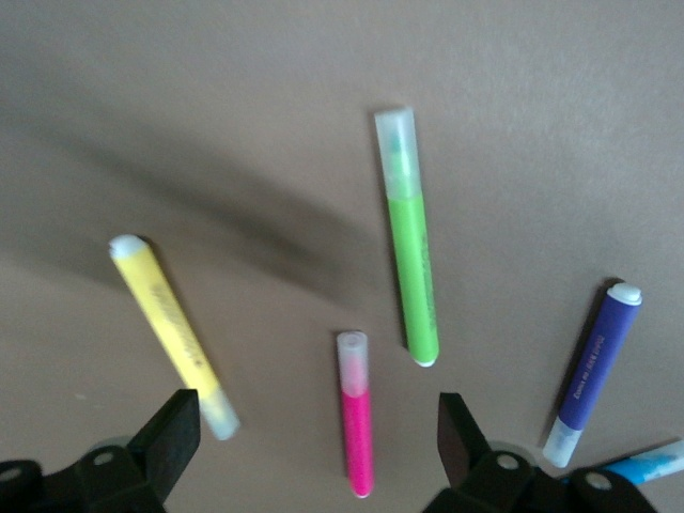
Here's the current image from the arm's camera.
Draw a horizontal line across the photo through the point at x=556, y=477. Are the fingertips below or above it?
Above
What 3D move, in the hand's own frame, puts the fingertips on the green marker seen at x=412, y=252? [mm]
right by 40, up by 64, forward by 28
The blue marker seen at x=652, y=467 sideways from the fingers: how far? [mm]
right by 213
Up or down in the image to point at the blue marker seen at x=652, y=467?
down
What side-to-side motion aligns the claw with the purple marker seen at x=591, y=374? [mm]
right by 146
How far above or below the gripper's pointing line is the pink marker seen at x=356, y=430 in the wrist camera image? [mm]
down by 45
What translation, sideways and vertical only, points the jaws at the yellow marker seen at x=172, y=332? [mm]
left by 76, up by 22
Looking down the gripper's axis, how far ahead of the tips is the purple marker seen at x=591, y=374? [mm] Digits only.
61
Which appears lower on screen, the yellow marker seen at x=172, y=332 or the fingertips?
The fingertips
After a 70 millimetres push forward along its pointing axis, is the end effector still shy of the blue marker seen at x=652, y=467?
Yes
